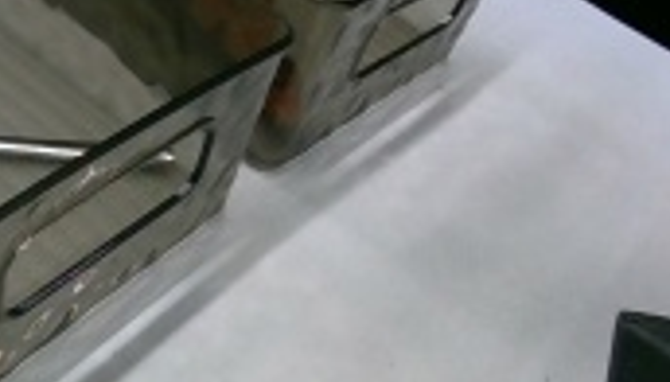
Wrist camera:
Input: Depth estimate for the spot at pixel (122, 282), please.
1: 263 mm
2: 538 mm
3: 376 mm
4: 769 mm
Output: 1
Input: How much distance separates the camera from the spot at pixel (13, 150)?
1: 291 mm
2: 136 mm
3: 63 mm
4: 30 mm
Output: 1
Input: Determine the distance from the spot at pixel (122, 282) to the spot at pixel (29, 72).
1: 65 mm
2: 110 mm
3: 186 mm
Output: 2
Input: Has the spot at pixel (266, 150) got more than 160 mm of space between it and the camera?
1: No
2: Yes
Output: 2
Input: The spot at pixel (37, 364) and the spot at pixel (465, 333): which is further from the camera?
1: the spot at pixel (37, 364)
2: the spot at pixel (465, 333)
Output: 2
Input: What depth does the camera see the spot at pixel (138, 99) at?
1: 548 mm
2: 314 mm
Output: 2
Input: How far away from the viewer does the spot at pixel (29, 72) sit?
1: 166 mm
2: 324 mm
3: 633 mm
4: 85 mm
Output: 2
